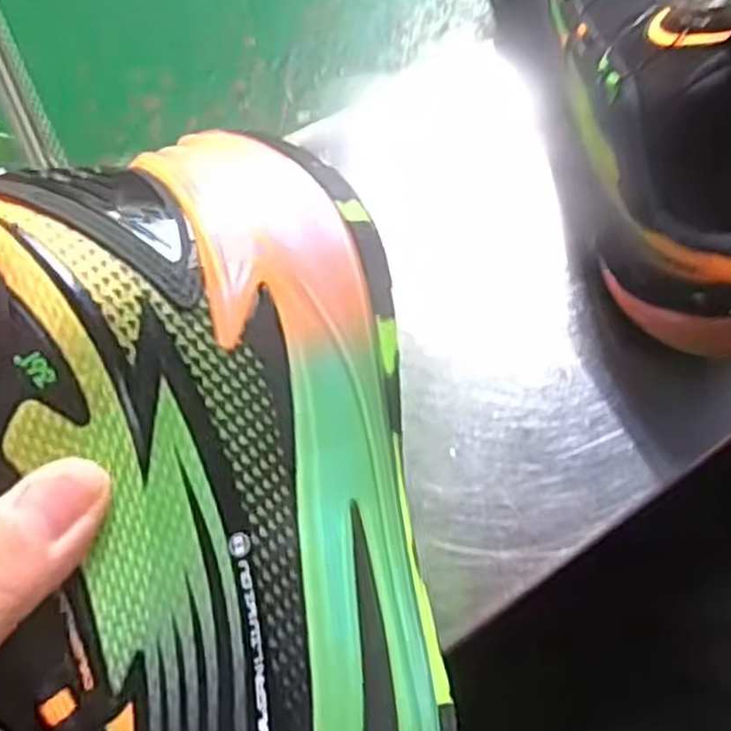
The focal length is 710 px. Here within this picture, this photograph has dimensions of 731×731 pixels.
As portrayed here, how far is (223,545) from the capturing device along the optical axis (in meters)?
0.20

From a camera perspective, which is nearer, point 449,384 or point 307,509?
point 307,509

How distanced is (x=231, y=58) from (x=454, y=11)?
0.13 metres

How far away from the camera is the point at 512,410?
1.066 ft

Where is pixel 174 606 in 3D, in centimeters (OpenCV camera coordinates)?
(-4.1, 5.2, 20.1)

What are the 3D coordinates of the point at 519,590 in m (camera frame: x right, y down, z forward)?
(0.066, 0.088, 0.312)

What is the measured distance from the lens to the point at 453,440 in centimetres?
32.7

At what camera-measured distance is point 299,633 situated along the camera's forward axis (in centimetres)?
20.0

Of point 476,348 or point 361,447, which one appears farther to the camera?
point 476,348

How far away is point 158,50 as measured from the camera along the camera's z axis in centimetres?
41.8

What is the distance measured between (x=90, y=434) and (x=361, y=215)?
0.08m

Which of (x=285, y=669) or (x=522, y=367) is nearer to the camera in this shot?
(x=285, y=669)

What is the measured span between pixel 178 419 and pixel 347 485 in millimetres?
46

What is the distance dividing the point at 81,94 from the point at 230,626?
32.8 cm

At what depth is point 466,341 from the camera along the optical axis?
1.093 feet

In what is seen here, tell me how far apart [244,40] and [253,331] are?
11.09 inches

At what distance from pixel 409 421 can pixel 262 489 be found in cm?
13.8

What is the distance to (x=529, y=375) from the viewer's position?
32.6cm

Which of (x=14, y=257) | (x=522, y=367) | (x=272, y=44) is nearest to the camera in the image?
(x=14, y=257)

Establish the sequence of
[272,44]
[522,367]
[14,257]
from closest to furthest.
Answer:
[14,257] → [522,367] → [272,44]

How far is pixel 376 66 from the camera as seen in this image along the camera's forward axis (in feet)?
1.31

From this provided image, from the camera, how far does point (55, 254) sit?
19.5 centimetres

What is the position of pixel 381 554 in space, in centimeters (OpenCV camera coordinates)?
(0.7, 4.7, 20.9)
